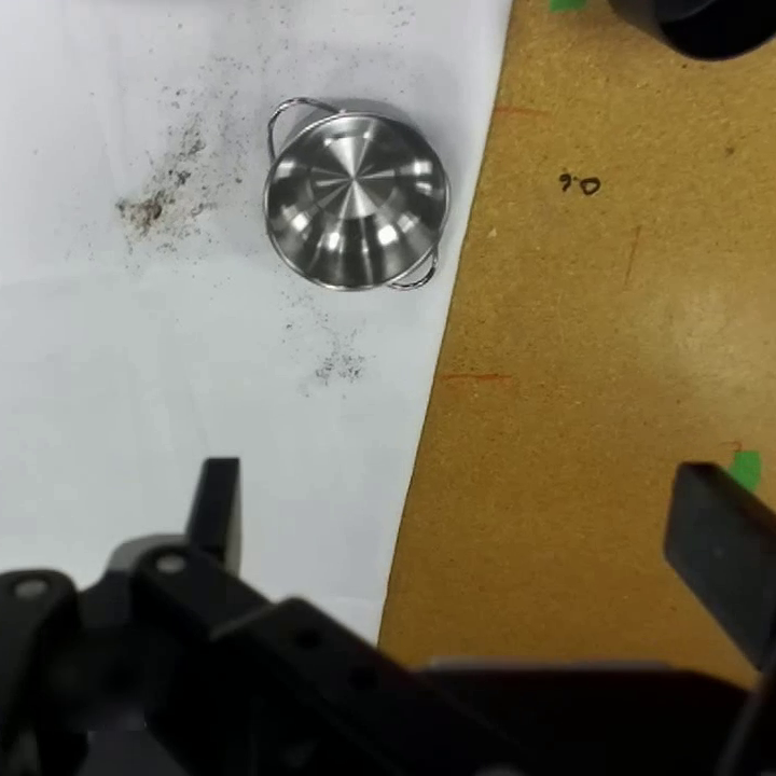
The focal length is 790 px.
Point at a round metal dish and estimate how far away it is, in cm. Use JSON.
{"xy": [358, 176], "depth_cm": 52.9}
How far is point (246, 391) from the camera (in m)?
0.660
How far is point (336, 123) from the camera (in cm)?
51.8
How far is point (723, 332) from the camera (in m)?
0.624
